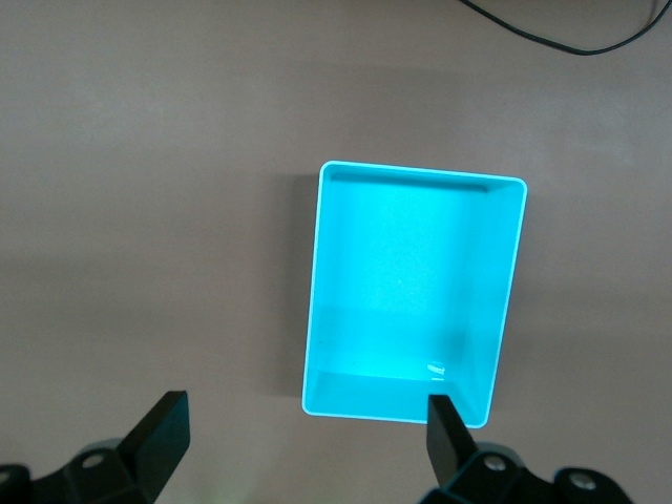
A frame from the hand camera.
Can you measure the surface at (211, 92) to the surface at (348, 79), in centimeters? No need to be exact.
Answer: ~17 centimeters
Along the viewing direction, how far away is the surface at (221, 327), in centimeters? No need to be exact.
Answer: The depth is 57 centimeters.
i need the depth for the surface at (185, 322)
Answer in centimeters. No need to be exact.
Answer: 57 centimeters, roughly.
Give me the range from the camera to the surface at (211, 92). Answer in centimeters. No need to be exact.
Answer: Looks like 52 centimeters.
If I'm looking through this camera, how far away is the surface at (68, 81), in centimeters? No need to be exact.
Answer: Depth: 52 centimeters.
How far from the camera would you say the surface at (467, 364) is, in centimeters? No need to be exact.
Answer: 55 centimeters or so.
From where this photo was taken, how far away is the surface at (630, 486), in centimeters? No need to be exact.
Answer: About 61 centimeters.
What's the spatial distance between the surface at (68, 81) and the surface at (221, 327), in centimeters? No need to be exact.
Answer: Straight line: 37 centimeters.
